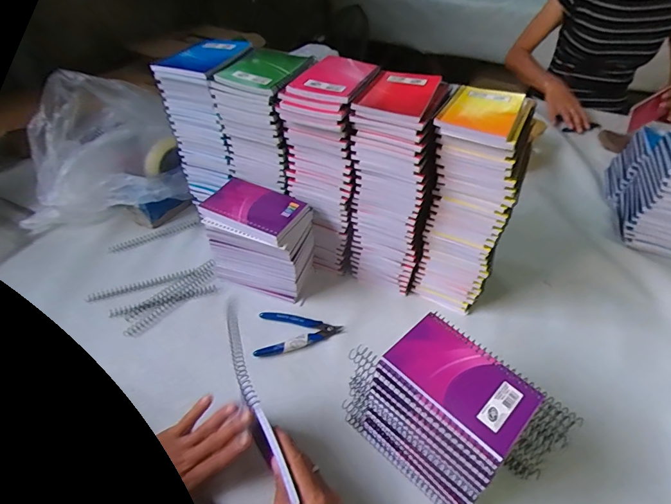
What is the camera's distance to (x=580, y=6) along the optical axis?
44.13 inches

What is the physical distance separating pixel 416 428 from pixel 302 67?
0.460 m

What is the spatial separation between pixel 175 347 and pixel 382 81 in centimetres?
44.9

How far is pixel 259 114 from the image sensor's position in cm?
49.0

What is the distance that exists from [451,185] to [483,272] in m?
0.139

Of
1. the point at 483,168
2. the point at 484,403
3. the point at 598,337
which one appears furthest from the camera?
the point at 598,337

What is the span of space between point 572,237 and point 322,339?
20.43 inches

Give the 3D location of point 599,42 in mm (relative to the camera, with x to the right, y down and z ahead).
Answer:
(785, -624, 1164)

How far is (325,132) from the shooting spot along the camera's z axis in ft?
1.538

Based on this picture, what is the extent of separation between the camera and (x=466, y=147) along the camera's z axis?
443 mm

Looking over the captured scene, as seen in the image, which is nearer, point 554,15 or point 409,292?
point 409,292

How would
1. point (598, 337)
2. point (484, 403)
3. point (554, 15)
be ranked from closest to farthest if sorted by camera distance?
point (484, 403), point (598, 337), point (554, 15)

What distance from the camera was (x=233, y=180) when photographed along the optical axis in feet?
1.936

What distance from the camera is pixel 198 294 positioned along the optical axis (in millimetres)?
595

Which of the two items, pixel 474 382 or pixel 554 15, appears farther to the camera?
pixel 554 15

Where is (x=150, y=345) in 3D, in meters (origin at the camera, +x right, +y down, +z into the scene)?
(-0.254, 0.128, 0.535)

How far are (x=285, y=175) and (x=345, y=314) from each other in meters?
0.220

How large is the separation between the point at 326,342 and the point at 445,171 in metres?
0.277

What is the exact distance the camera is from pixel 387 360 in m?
0.380

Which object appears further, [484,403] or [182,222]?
[182,222]

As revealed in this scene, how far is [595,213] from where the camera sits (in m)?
0.787

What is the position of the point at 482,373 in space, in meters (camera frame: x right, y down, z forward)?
(0.140, 0.115, 0.373)

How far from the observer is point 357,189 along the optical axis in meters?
0.513
